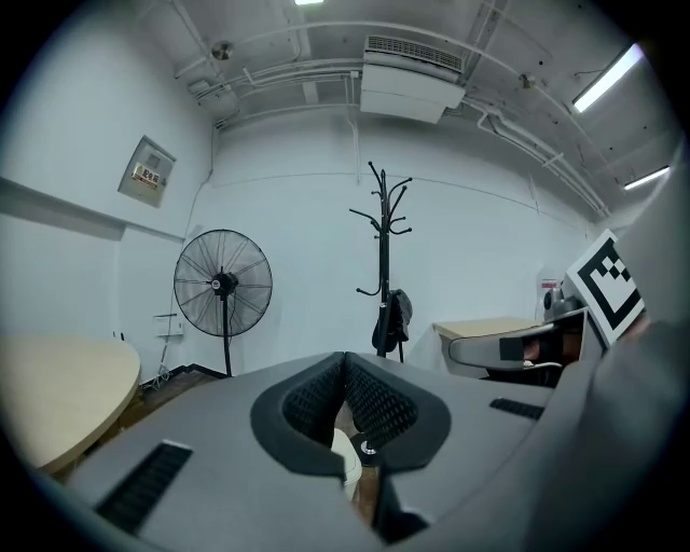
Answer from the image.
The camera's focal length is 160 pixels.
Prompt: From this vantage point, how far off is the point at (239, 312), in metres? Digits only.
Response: 1.09

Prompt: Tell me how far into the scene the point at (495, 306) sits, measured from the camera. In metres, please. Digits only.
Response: 1.35

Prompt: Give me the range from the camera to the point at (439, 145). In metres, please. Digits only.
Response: 1.50

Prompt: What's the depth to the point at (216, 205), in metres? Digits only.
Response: 1.47

